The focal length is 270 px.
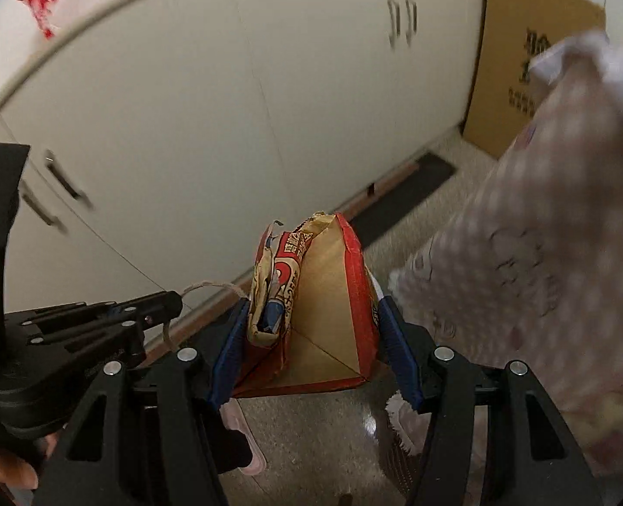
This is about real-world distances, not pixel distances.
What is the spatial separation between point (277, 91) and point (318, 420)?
2.380 ft

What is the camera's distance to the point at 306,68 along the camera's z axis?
0.406 metres

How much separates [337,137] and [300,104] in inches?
5.87

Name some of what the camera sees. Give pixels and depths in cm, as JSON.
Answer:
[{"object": "speckled floor", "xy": [371, 427], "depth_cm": 54.0}, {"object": "checked fabric", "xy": [545, 236], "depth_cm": 11.8}]

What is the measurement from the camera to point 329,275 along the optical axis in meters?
0.121

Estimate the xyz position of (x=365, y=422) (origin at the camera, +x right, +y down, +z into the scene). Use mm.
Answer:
(129, 416, 550)

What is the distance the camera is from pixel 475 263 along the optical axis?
0.657 ft

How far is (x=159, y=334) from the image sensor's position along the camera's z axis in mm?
669

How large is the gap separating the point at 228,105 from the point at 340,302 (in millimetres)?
401

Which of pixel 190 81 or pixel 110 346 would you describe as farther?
pixel 190 81

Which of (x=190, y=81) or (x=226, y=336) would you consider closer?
(x=226, y=336)

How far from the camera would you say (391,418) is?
0.889 ft

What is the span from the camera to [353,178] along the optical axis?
0.743 m

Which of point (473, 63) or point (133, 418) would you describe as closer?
point (133, 418)

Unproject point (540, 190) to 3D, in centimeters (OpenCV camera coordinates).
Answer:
(13.3, -3.3, 11.0)

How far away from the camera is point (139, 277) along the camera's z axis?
492mm

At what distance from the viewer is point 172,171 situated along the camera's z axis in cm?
39.6

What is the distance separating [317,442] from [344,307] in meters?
0.619
